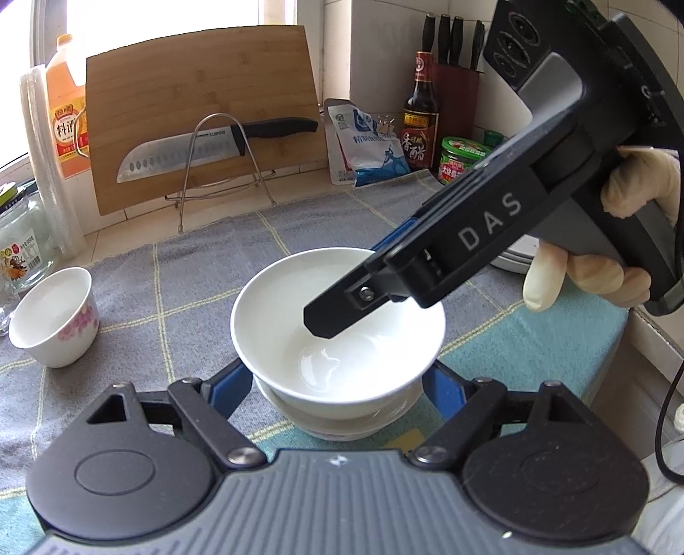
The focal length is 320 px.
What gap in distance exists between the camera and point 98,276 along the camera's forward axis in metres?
0.311

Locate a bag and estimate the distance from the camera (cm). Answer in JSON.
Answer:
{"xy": [370, 147], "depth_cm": 49.6}

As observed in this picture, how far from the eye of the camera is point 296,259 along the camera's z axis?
0.628ft

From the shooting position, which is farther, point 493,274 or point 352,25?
point 352,25

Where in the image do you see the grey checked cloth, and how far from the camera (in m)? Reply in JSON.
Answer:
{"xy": [193, 273], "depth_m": 0.322}

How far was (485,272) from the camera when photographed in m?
0.329

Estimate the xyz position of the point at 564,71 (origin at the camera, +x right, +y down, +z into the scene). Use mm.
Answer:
(86, -81, 77)

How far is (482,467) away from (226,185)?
527 millimetres

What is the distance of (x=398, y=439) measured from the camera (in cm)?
19.0

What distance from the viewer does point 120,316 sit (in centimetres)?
26.3

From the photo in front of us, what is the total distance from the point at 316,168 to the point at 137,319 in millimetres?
428

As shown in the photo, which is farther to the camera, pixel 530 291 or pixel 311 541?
pixel 530 291

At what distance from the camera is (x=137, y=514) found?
34 millimetres

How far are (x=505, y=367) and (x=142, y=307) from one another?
0.338m

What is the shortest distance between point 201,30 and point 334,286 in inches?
18.64

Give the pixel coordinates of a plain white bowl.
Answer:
[338,337]

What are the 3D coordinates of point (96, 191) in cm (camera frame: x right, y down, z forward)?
(-32.0, -12.5, 32.0)

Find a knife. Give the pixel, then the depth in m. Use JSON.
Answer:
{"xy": [205, 150], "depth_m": 0.375}

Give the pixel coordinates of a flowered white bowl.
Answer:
(54, 318)

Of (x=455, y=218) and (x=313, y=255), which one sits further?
(x=313, y=255)

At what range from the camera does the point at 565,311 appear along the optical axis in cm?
27.4

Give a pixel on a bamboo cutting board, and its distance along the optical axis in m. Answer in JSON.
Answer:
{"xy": [192, 82], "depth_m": 0.345}

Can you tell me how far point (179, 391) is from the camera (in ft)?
0.293
